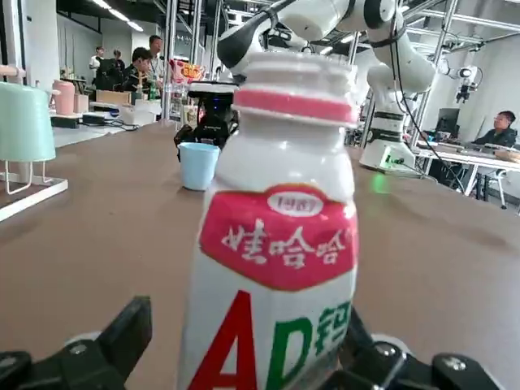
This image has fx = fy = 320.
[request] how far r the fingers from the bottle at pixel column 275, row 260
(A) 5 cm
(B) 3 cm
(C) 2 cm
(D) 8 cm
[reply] D
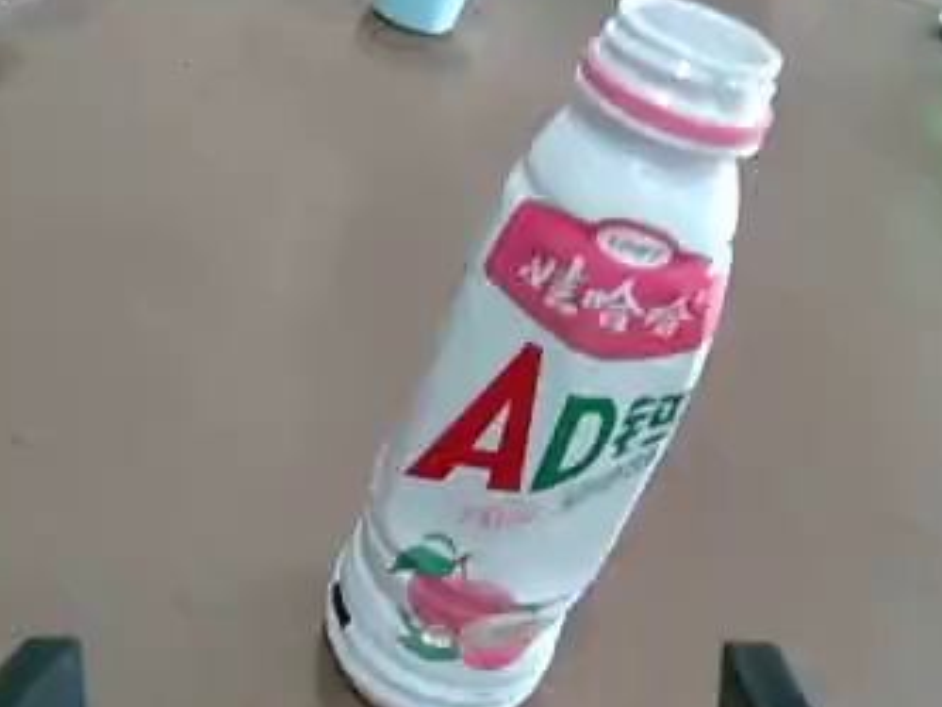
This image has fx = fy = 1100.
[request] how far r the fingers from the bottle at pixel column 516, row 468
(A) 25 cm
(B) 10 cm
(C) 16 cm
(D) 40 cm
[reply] B
